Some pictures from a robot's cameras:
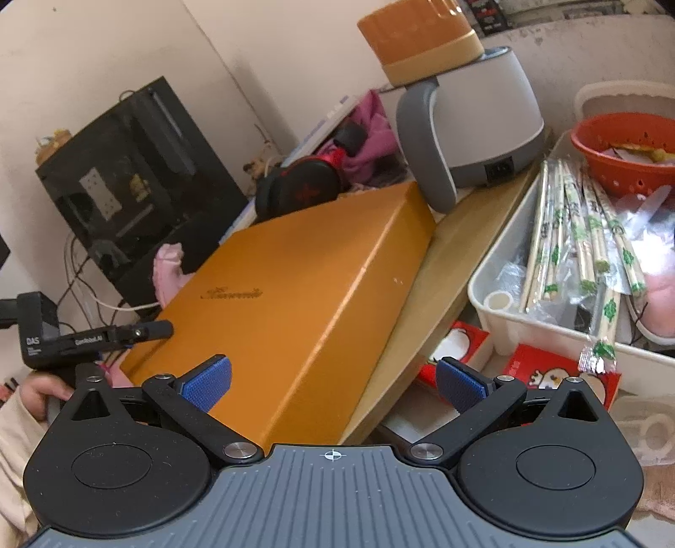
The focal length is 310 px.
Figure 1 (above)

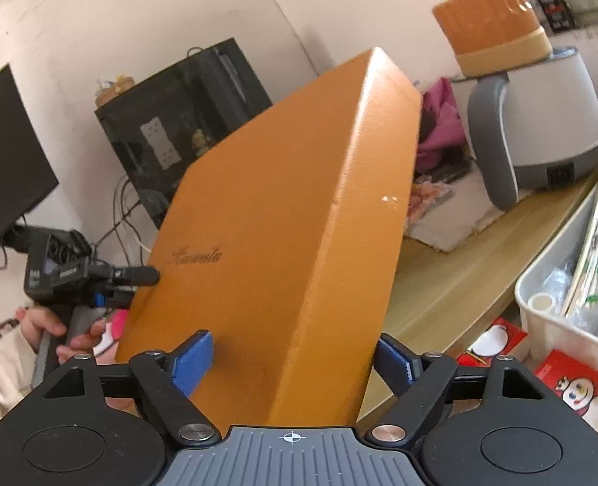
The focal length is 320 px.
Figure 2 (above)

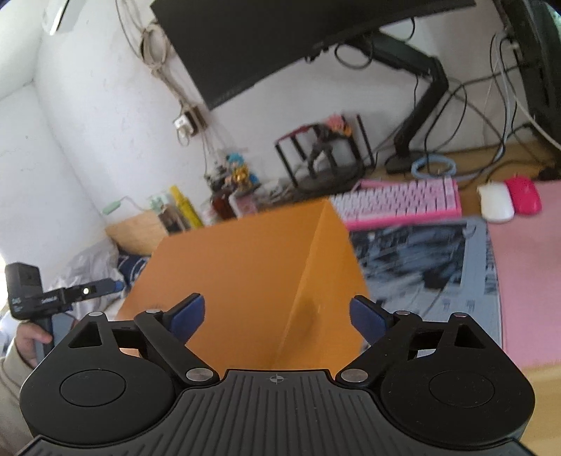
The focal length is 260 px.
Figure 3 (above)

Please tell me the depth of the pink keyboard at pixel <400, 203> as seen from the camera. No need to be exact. About 44 centimeters from the camera.
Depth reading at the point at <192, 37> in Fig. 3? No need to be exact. Approximately 43 centimeters.
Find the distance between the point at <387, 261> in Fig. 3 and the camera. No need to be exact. Approximately 37 centimeters.
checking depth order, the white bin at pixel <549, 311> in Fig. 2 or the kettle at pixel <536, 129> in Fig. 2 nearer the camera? The white bin is in front.
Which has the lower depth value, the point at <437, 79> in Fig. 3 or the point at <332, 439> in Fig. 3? Closer: the point at <332, 439> in Fig. 3
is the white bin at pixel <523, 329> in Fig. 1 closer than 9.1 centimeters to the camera no
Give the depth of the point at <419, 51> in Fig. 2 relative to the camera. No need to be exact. It's 52 centimeters away.
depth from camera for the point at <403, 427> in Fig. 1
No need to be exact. Roughly 19 centimeters from the viewpoint.
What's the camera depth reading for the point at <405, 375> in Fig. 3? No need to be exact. Roughly 5 centimeters.
